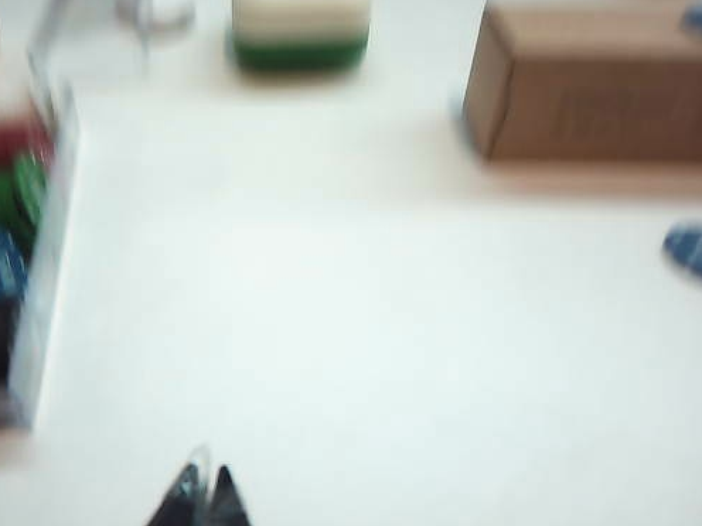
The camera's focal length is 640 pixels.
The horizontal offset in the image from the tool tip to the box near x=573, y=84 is 152 mm right.
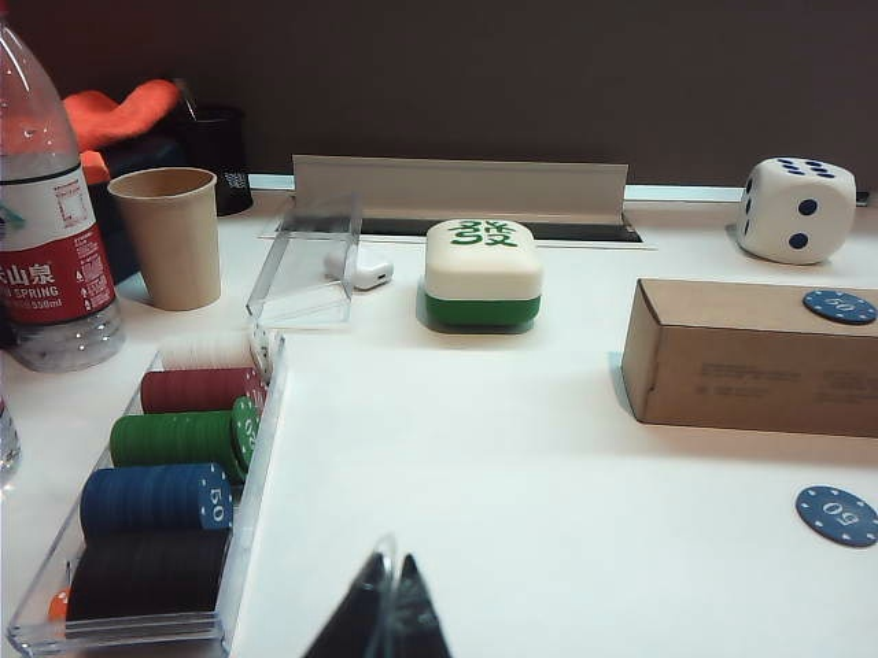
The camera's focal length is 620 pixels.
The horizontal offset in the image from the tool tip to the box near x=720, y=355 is 158 mm right.
